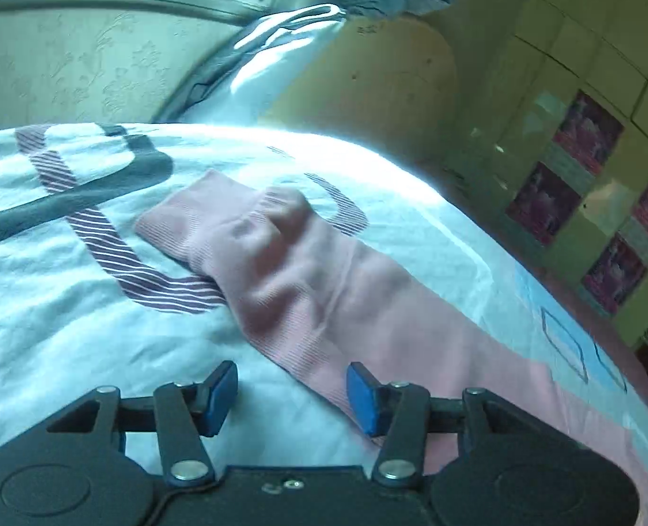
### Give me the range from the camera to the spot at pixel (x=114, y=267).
6.1 in

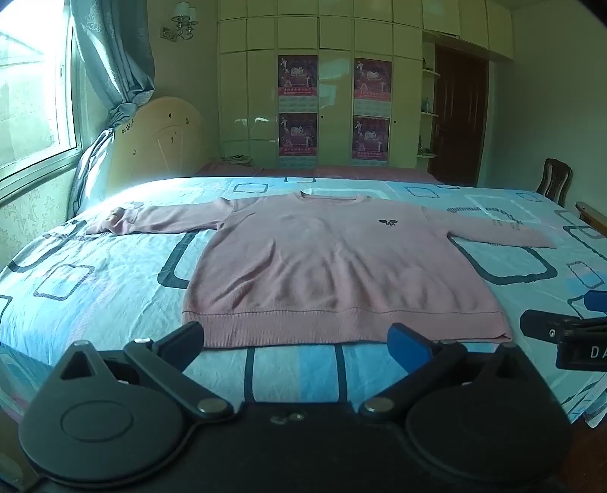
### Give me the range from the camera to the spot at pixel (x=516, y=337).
11.8 in

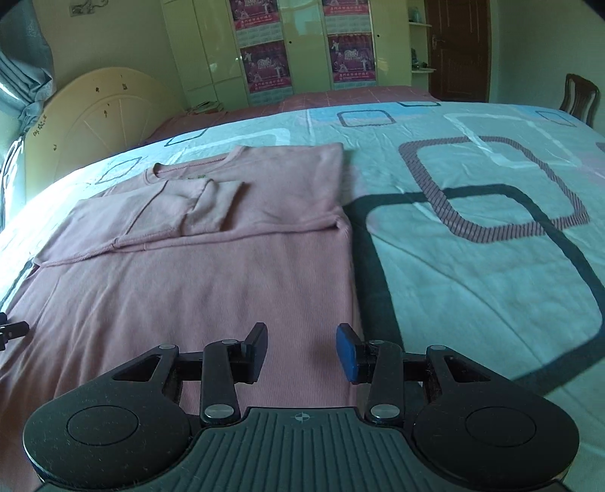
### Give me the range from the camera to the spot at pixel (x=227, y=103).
89.4 in

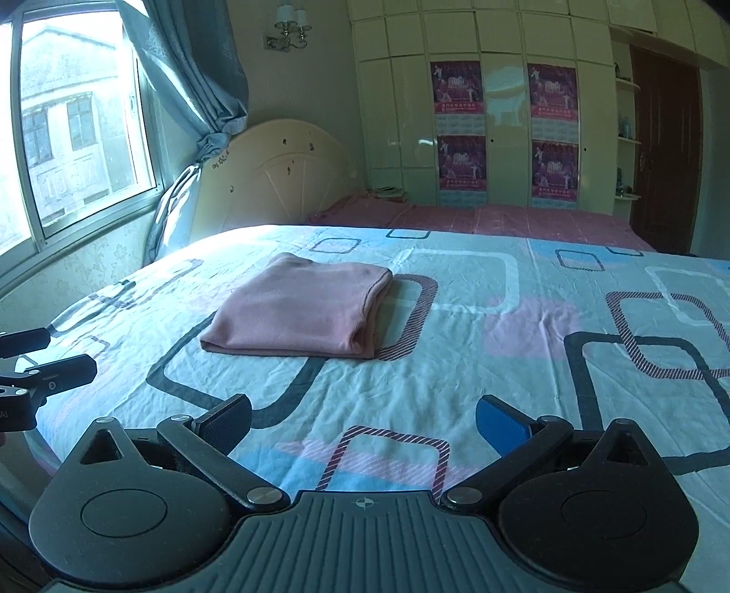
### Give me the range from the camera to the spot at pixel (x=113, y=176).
36.7 in

